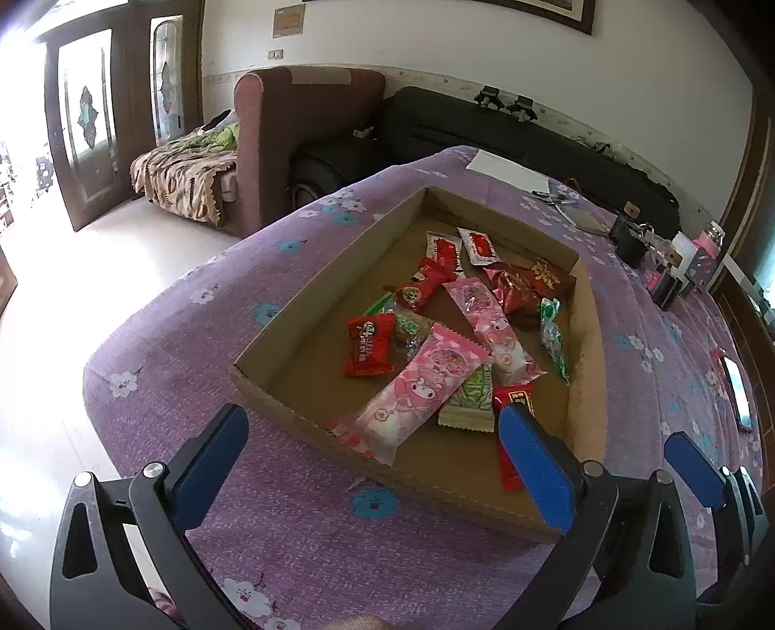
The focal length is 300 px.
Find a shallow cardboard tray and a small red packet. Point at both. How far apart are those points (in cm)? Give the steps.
Shallow cardboard tray: pixel (289, 377), depth ≈ 17.5 cm
Small red packet: pixel (369, 333), depth ≈ 18.4 cm
Offset across the image ≈ 5.6 cm
Depth offset = 18.4 - 17.5 = 0.9 cm
Total distance = √(offset across the image² + depth offset²) = √(5.6² + 0.9²) = 5.7 cm
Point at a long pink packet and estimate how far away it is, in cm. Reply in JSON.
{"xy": [448, 357], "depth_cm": 17.3}
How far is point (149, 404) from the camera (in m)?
0.14
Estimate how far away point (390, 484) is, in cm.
12.4
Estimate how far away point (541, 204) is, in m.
0.47
